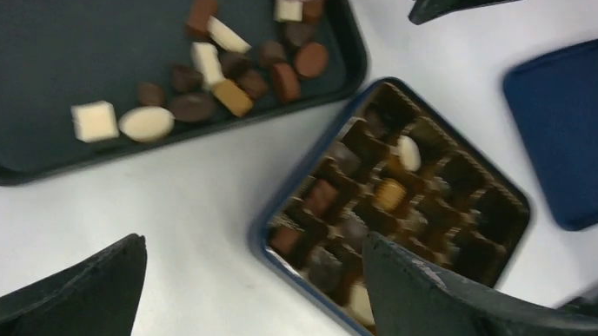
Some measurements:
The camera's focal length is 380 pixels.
What is the longest dimension of the chocolate located at (191, 107)? 3.8 centimetres
Check whether the chocolate located at (191, 107) measures more than 1 centimetre from side to side. yes
Distance of the black tray located at (43, 49) from the lens? 30.6 centimetres
What is the distance between the camera and the chocolate located at (191, 107)? 30.8 centimetres
